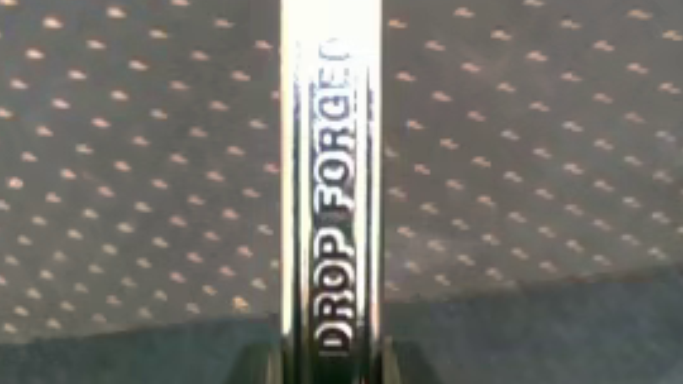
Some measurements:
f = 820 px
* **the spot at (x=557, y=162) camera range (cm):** 35.7
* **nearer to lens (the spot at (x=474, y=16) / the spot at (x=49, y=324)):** spot at (x=474, y=16)
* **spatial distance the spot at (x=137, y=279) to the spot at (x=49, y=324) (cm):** 6.6
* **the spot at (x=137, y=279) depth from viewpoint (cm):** 41.2
